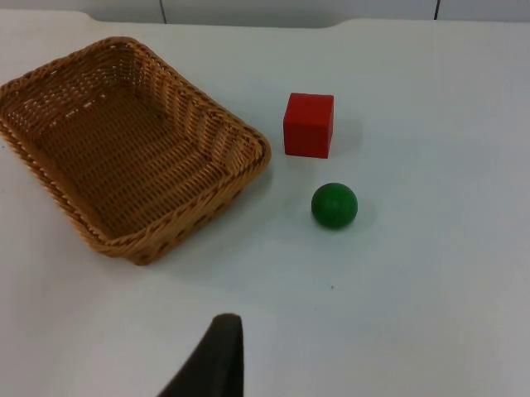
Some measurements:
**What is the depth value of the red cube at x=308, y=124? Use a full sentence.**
The z-distance from the camera to the red cube at x=308, y=124 is 50.7 centimeters.

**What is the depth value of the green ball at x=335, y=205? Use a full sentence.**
The z-distance from the camera to the green ball at x=335, y=205 is 45.5 centimeters.

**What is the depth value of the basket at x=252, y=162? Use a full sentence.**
The z-distance from the camera to the basket at x=252, y=162 is 46.2 centimeters.

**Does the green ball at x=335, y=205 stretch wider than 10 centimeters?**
no

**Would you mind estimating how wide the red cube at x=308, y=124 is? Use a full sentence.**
The red cube at x=308, y=124 is roughly 4.9 centimeters across.

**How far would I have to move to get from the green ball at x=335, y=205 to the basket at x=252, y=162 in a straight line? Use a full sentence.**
Measured in 3D, the distance from the green ball at x=335, y=205 to the basket at x=252, y=162 is 8.5 centimeters.

